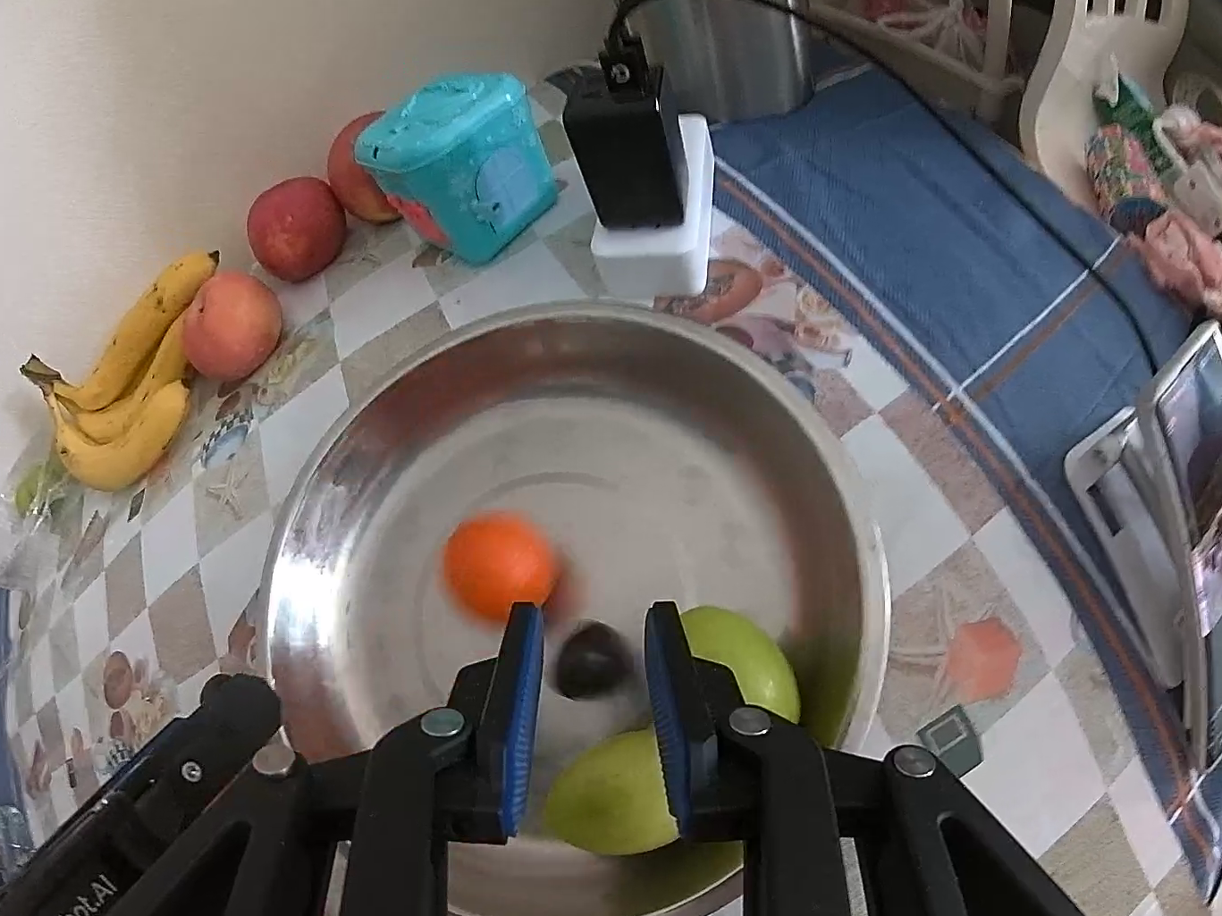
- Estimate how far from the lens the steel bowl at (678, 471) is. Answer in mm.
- Around 208 mm.
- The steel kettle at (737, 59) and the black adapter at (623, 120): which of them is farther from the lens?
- The steel kettle.
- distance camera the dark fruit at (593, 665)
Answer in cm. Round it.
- Approximately 18 cm.
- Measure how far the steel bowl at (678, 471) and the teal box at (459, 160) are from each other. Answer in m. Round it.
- My estimate is 0.18 m.
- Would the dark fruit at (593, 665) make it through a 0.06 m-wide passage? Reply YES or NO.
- YES
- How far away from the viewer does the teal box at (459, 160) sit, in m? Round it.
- About 0.22 m from the camera.
